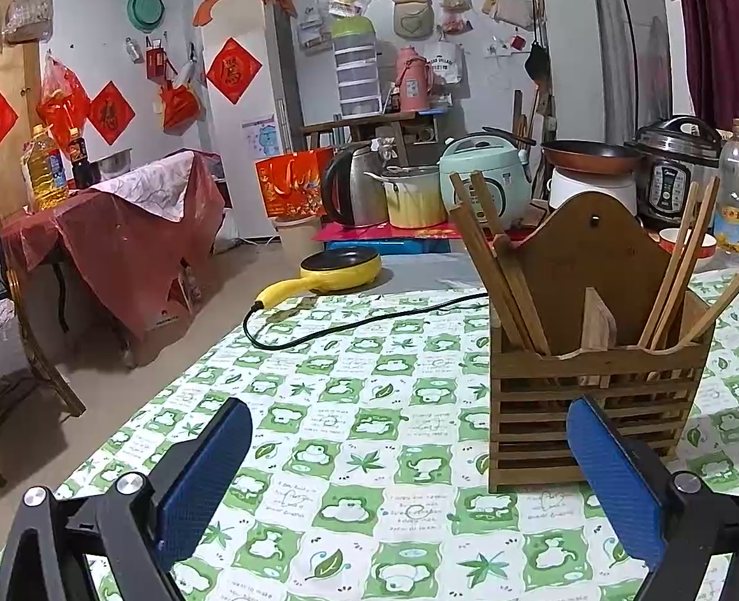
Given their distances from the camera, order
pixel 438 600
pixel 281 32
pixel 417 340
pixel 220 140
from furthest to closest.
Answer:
pixel 220 140
pixel 281 32
pixel 417 340
pixel 438 600

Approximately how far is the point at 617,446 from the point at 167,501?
0.104 meters

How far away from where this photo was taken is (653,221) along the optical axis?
73.1cm

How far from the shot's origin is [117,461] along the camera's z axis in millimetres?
305

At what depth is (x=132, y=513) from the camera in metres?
0.060

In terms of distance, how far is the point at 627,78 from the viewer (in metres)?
1.580

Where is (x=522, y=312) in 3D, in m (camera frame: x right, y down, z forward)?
(0.081, 0.007, 0.197)

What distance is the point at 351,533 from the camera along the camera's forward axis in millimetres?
234

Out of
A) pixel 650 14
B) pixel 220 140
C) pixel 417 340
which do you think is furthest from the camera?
pixel 220 140

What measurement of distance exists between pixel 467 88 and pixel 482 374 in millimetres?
2215

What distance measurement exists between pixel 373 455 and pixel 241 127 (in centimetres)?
244.8

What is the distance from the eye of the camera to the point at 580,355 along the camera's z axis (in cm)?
19.5

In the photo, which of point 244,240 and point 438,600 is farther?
point 244,240

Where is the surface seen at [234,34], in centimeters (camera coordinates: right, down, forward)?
(-89.1, -162.7, 192.9)

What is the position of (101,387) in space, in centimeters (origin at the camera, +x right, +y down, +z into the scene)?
(-116.7, 37.6, 137.8)

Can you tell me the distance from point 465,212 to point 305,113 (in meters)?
2.594

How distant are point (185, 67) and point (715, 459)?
3.244m

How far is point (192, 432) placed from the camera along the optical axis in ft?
1.148

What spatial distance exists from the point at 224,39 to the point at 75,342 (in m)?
1.991

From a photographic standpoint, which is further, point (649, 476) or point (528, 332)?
point (528, 332)

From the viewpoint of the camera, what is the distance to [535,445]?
0.229 meters

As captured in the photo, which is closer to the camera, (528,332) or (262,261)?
(528,332)

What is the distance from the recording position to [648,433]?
205mm
